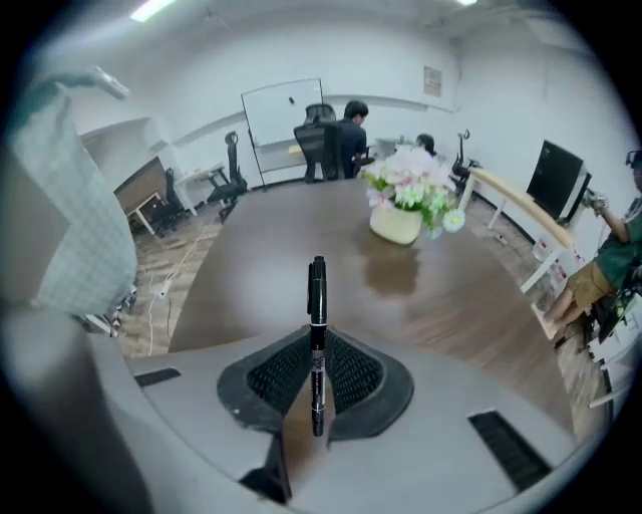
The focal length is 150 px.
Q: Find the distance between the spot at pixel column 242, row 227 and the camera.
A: 48.6 centimeters
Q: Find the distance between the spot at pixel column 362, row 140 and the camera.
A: 126.0 centimeters
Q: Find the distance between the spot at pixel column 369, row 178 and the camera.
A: 32.6 centimeters
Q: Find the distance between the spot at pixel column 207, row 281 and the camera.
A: 33.2 centimeters
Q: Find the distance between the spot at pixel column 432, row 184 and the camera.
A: 22.8 centimeters
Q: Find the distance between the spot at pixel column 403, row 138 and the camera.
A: 199.2 centimeters
